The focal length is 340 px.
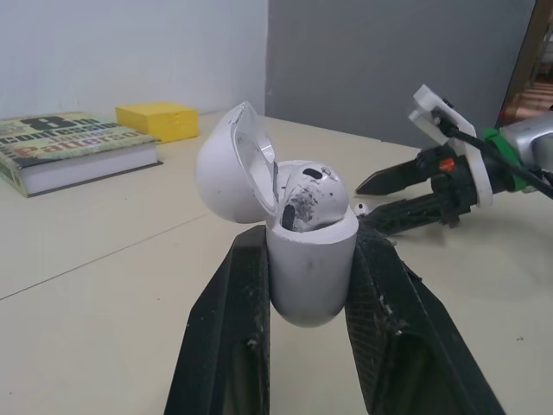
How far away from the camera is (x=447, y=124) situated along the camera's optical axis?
27.1cm

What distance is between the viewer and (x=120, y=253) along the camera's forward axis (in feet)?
0.880

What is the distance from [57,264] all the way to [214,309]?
0.244 metres

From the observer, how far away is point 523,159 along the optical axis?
269mm

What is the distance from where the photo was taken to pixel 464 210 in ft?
0.910

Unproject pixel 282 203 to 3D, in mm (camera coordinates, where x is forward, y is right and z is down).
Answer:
(73, 1, -1)

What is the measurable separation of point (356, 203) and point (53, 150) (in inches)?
14.06

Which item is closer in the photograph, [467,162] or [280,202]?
[280,202]

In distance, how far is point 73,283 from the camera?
234mm

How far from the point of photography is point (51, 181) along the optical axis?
37.3cm

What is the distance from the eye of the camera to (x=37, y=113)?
554mm

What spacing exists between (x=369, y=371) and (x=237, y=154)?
0.168ft

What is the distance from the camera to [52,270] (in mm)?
246

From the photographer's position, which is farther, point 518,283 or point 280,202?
point 518,283

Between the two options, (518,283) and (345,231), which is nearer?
(345,231)

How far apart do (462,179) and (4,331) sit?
327 mm

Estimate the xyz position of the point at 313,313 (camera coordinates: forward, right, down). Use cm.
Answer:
(7.7, 0.8, 2.4)
